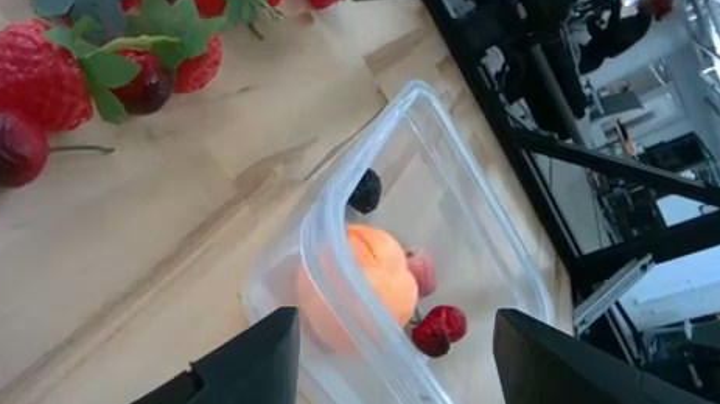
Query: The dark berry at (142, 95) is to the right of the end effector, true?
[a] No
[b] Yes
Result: a
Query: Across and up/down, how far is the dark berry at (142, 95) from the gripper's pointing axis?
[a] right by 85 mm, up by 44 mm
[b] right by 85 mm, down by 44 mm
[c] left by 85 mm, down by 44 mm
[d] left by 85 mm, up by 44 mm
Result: d
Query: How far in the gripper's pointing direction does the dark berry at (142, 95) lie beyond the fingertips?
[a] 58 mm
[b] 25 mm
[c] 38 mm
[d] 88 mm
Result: d
